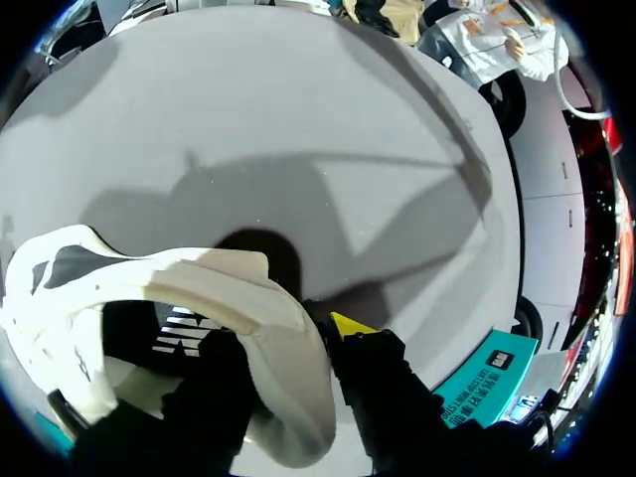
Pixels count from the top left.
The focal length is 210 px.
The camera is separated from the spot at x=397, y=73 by 215mm.
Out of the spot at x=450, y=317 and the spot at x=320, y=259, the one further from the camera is the spot at x=450, y=317.
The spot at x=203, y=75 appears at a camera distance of 131mm.
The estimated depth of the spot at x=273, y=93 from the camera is 155mm.
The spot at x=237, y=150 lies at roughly 146mm from the camera.
